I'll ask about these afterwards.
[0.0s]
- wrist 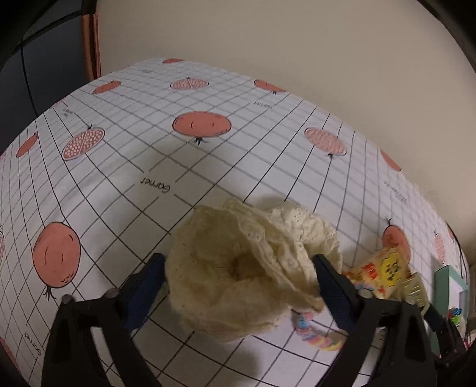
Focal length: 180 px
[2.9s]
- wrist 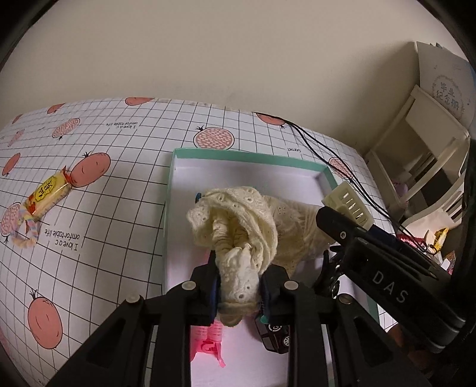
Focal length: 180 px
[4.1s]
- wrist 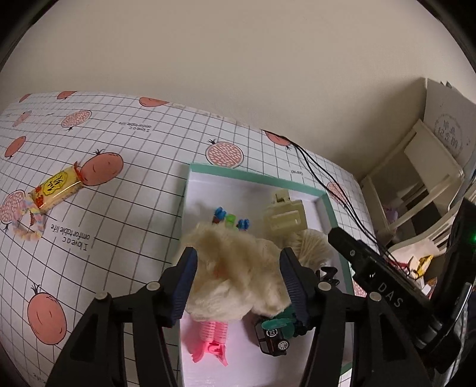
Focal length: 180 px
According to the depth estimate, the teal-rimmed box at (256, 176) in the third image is 26 cm from the camera.
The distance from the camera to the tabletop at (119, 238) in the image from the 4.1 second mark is 17 cm.
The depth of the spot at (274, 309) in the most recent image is 12 cm.
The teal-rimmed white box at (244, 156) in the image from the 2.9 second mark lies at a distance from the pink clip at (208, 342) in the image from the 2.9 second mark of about 21 cm.
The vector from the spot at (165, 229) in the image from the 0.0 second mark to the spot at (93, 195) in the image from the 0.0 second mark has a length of 8 cm.
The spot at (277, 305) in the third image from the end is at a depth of 8 cm.
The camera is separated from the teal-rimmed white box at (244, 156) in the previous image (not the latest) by 23 cm.
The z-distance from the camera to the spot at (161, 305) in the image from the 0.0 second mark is 10 cm.
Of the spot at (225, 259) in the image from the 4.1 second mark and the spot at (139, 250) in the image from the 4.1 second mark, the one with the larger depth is the spot at (139, 250) in the image from the 4.1 second mark.
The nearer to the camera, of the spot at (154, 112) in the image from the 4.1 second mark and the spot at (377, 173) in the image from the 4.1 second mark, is the spot at (154, 112) in the image from the 4.1 second mark.
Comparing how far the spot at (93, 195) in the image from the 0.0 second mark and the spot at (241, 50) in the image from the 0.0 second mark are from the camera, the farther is the spot at (241, 50) in the image from the 0.0 second mark.
